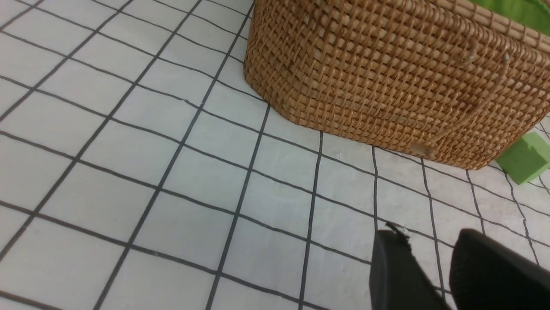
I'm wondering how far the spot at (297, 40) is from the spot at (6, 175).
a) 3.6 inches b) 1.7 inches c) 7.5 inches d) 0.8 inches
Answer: c) 7.5 inches
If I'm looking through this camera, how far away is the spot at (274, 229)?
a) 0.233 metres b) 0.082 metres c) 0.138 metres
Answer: a) 0.233 metres
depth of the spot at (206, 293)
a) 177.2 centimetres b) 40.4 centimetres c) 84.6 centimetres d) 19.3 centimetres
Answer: d) 19.3 centimetres
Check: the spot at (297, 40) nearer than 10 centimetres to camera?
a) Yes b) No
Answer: b) No
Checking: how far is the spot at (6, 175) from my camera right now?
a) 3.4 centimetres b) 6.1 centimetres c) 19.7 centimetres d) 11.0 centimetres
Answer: c) 19.7 centimetres
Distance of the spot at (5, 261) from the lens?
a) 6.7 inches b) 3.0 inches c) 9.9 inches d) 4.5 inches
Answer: a) 6.7 inches
